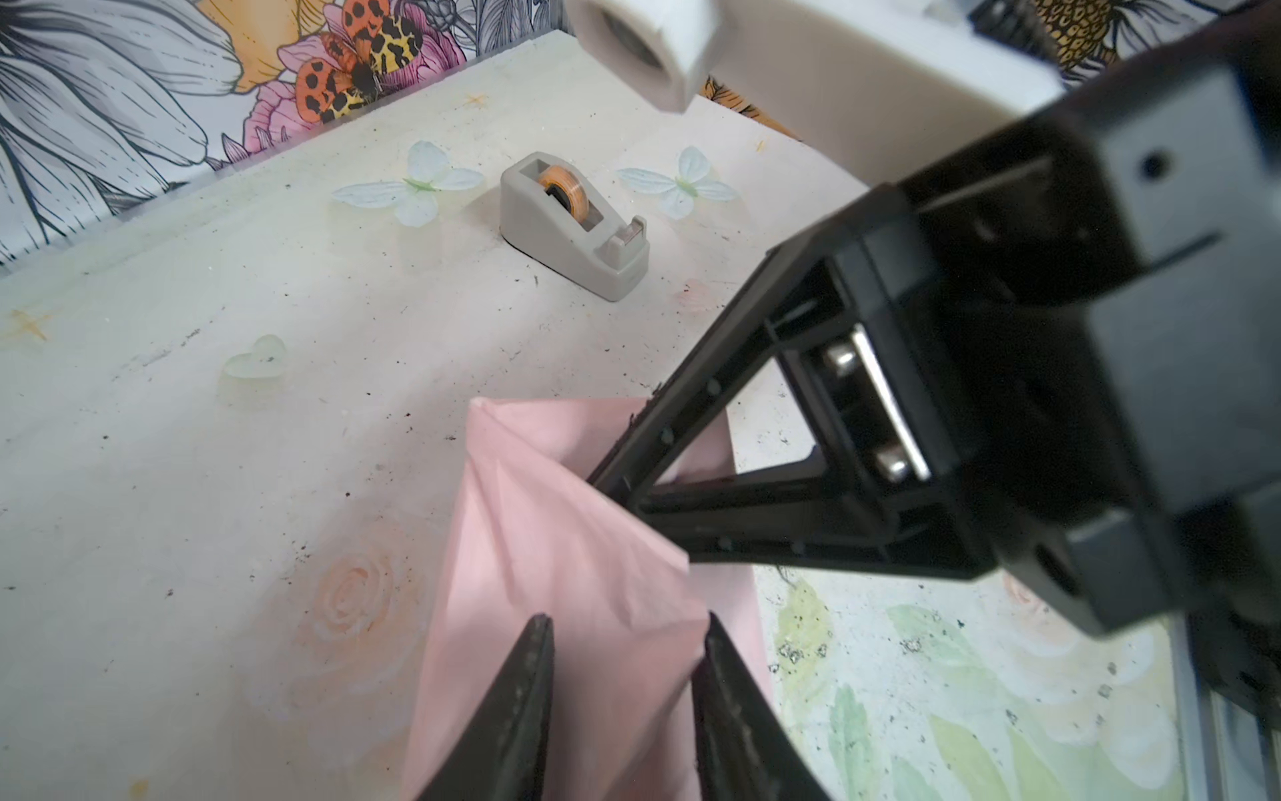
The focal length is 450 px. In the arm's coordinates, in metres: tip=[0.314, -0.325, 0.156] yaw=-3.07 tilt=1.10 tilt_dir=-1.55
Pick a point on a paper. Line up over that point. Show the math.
Paper: pixel (555, 555)
Spot straight below the gripper: (620, 646)
Offset right in the image ≈ -0.015 m
Offset up in the image ≈ 0.018 m
Image right, in the arm's axes = (cos(yaw), sin(yaw)) = (cos(-3.07), sin(-3.07)) = (-0.997, -0.072)
Image up, in the arm's axes = (-sin(yaw), cos(yaw)) = (0.072, -0.997)
Move = offset right × image right + offset up × image up = -0.015 × (-0.997, -0.072) + 0.018 × (0.072, -0.997) = (0.016, -0.017) m
Goal = tip + move = (0.314, -0.325) + (0.016, -0.017) = (0.330, -0.342) m
Length of the move = √(0.016² + (-0.017)²) = 0.023 m
Lined up before moving (within 0.02 m)? 0.023 ≥ 0.02, so no
